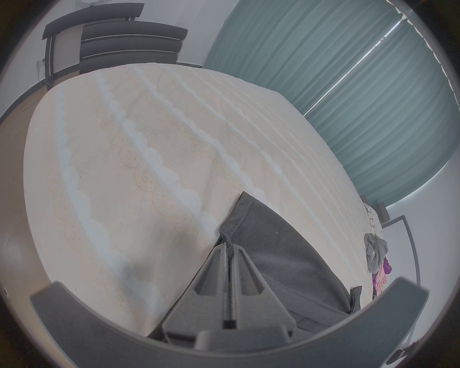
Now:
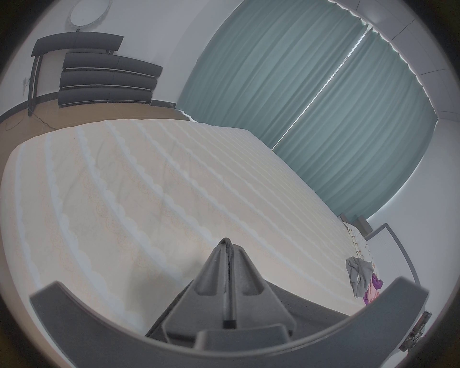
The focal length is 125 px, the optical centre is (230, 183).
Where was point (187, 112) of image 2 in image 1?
hidden
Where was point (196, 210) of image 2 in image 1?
[255, 138]
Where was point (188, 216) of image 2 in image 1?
[250, 140]
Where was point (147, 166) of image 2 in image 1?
[206, 98]
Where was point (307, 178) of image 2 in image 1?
[335, 152]
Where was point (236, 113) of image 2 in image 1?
[267, 77]
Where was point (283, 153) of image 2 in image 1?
[314, 122]
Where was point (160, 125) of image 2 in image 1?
[207, 72]
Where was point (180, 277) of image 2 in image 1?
[251, 185]
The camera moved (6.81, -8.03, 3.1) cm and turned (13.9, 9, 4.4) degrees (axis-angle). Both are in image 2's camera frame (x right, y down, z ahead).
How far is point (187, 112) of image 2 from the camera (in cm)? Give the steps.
Same point in image 1: hidden, so can't triangulate
Estimated depth ≈ 182.4 cm
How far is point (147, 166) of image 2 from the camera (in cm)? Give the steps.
Same point in image 1: (206, 98)
Lens distortion: too large to triangulate
Estimated depth ≈ 22.4 cm
